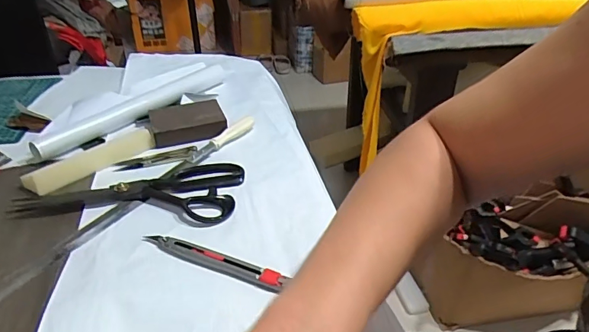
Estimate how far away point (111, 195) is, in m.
0.500
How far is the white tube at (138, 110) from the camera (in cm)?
65.9
